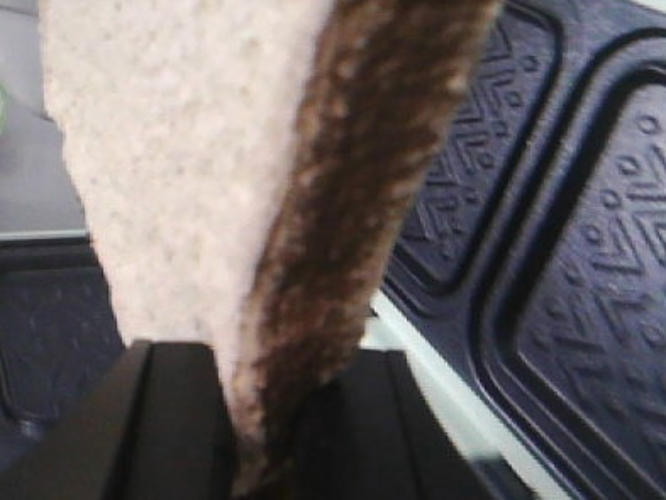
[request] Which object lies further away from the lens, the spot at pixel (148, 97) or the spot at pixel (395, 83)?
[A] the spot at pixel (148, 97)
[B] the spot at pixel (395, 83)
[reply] [A] the spot at pixel (148, 97)
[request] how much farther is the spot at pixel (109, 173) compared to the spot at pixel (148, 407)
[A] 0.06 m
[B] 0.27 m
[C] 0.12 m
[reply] [A] 0.06 m
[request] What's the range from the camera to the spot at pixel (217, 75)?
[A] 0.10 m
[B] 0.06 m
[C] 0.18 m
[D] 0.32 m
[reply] [A] 0.10 m
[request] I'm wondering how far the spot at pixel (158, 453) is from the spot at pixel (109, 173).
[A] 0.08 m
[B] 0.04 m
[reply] [A] 0.08 m
